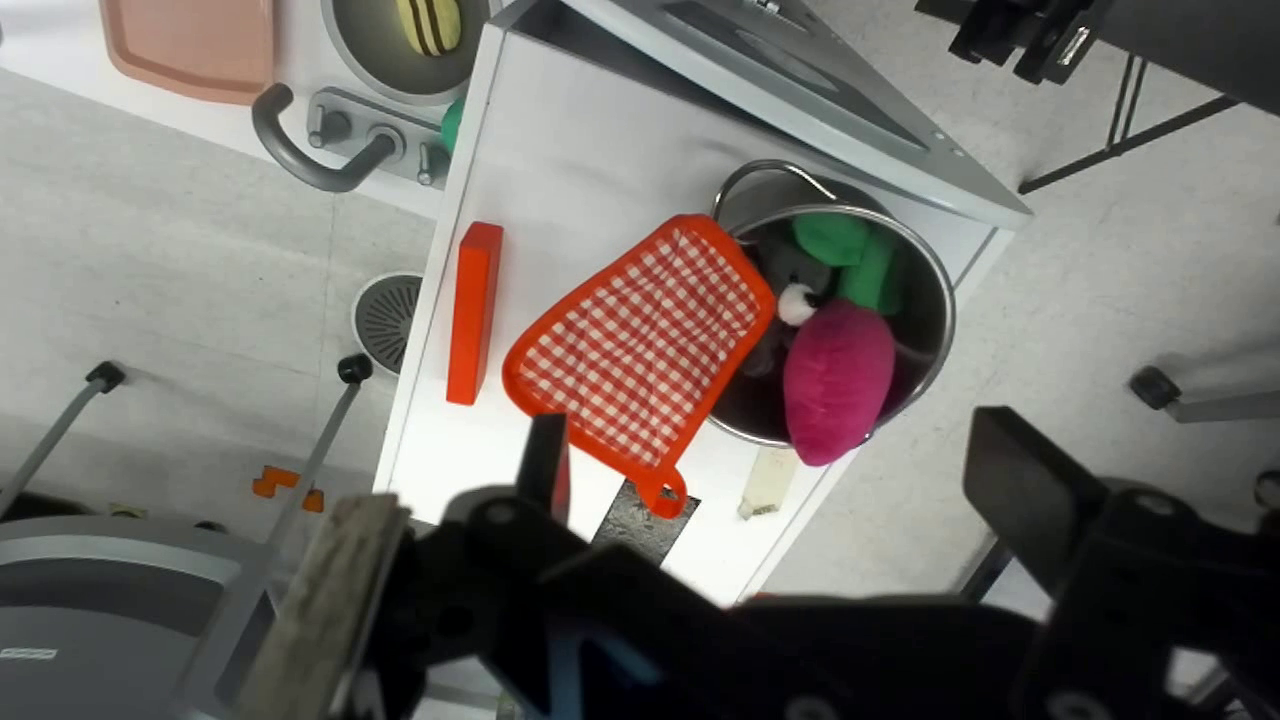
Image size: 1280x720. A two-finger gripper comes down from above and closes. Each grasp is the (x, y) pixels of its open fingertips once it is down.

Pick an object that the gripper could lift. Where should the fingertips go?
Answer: [[430, 335], [510, 382]]

